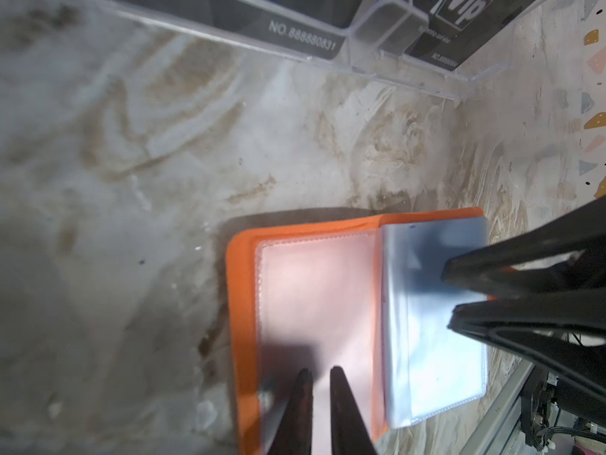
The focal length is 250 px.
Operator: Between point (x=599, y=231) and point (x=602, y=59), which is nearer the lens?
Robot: point (x=599, y=231)
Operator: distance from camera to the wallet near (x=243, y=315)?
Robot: 8.0 cm
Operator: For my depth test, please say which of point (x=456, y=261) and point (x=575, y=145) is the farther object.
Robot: point (x=575, y=145)
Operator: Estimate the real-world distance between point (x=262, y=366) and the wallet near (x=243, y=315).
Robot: 1.9 cm
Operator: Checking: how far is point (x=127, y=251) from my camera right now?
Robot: 6.9 cm
